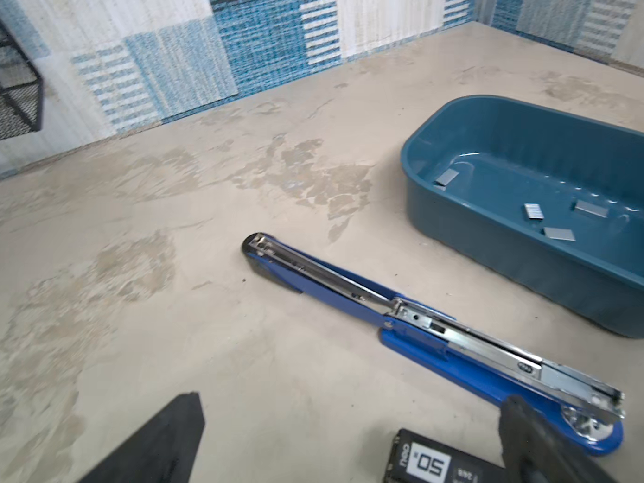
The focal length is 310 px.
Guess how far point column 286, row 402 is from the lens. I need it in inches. Around 8.7 inches.
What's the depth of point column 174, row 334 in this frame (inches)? Around 10.5 inches.
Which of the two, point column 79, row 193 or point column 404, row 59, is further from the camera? Point column 404, row 59.
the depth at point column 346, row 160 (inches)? Around 15.0 inches.
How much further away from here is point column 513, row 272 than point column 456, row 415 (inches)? Around 1.5 inches.
